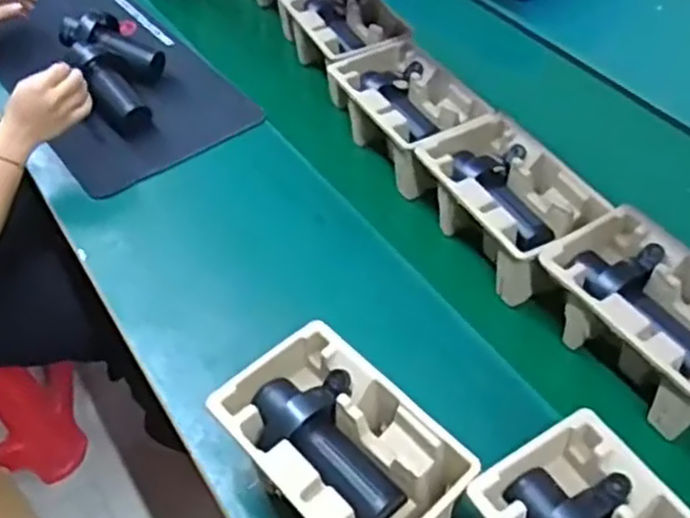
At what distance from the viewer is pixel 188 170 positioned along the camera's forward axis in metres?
1.074

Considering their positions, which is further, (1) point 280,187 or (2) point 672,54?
(2) point 672,54

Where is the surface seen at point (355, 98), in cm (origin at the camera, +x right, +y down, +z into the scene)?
(1.5, -22.4, 101.9)

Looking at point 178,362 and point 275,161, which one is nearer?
point 178,362

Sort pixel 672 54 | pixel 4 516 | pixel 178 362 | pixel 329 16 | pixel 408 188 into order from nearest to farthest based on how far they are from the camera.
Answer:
pixel 178 362, pixel 408 188, pixel 329 16, pixel 4 516, pixel 672 54

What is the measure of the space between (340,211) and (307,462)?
443 millimetres

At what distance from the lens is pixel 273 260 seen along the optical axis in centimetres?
99.5

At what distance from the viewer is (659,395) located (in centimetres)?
74.4

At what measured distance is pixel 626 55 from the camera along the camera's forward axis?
1503 millimetres

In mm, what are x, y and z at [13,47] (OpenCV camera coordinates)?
(-603, -383, 1325)

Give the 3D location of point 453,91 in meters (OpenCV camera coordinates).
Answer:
(0.153, -0.238, 1.035)

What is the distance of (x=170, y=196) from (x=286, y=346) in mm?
416

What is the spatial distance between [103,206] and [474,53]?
1.087 metres

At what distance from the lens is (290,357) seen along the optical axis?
2.439 feet

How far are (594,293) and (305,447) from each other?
13.73 inches

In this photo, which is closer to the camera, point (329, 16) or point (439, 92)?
point (439, 92)

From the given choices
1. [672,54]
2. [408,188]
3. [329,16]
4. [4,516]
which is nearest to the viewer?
[408,188]

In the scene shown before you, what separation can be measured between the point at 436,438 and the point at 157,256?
49.8cm

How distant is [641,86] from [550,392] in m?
0.890

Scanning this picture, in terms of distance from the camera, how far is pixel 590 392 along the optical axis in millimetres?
846

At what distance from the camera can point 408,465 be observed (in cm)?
65.2

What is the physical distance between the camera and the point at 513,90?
177.1 cm

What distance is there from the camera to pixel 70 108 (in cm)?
103.5
